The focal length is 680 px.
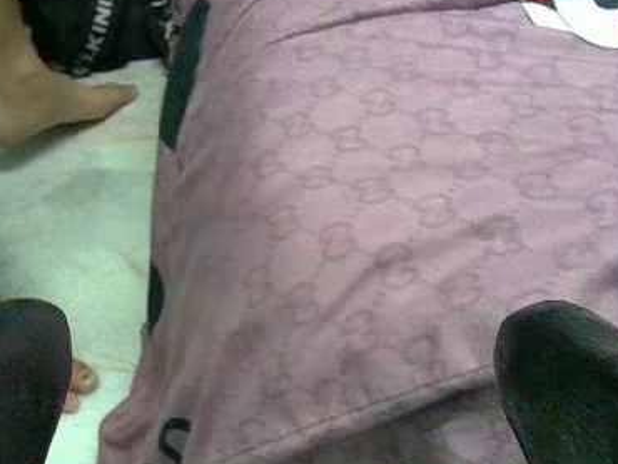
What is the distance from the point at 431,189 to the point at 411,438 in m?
0.081

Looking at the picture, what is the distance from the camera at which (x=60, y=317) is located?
0.318 ft

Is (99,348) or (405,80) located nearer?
(405,80)

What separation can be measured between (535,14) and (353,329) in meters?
0.189

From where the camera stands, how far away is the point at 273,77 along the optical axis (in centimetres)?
30.4

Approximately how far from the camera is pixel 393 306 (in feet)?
0.665

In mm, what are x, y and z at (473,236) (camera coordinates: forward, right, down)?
(212, 49, 2)

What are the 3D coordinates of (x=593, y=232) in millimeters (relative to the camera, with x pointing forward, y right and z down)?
(208, 83, 1)

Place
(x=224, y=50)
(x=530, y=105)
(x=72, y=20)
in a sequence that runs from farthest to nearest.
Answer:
(x=72, y=20), (x=224, y=50), (x=530, y=105)

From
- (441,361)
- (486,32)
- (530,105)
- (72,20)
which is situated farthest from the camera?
(72,20)

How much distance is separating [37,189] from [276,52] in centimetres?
64.4

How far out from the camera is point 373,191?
0.771ft

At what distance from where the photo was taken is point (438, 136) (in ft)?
0.828

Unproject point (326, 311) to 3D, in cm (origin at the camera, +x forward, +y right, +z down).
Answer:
(21.3, 0.5, 2.5)

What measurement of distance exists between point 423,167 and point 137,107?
811mm

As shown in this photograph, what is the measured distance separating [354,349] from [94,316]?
59.9 centimetres

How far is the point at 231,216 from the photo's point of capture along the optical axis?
266 millimetres

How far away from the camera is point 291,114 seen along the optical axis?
279 mm

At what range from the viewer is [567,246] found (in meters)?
0.205

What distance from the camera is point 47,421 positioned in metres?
0.088

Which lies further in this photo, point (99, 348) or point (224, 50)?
point (99, 348)

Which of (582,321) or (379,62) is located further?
(379,62)

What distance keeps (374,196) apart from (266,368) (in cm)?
6.8
